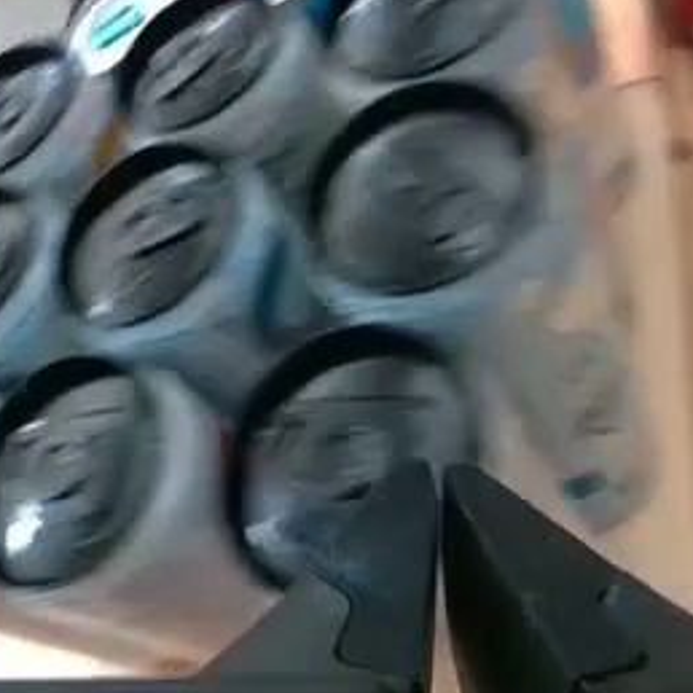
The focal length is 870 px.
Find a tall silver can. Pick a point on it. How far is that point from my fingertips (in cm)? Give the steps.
Where the fingertips would meet: pixel (437, 498), depth ≈ 11.0 cm
Tall silver can: pixel (183, 299), depth ≈ 19.4 cm
Forward = object depth - fingertip depth = 19.4 - 11.0 = 8.4 cm
Right of the fingertips ≈ -4.9 cm
Down from the fingertips ≈ -2.9 cm
Distance = sqrt(forward^2 + right^2 + down^2) = sqrt(8.4^2 + (-4.9)^2 + (-2.9)^2) = 10.1 cm
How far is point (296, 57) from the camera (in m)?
0.220
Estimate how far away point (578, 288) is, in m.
0.186
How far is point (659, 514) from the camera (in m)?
0.283
